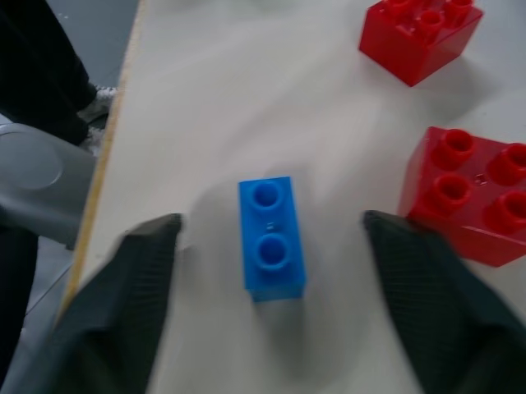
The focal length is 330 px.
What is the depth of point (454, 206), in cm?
8.4
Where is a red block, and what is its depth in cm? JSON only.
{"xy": [412, 37], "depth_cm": 12.2}
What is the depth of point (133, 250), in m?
0.074
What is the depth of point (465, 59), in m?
0.138
